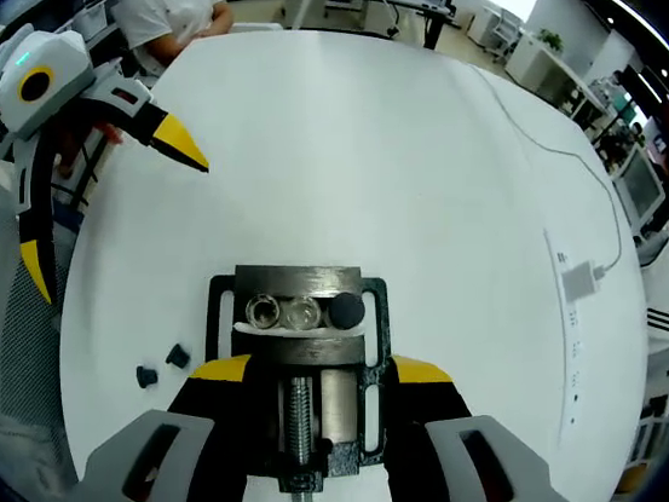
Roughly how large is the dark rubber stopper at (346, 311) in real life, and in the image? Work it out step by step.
Physical span ≈ 1.8 cm
Edge pixels: (346, 293), (346, 328)
Span in pixels = 328 - 293 = 35 px
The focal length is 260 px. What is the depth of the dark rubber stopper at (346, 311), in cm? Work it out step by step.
Distance = focal length · physical span / span in pixels = 260 · 1.8 / 35 = 13.4 cm
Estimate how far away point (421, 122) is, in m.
0.292
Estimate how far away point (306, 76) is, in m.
0.316
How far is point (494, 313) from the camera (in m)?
0.195
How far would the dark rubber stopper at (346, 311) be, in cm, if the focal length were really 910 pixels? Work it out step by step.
Distance = focal length · physical span / span in pixels = 910 · 1.8 / 35 = 46.8 cm
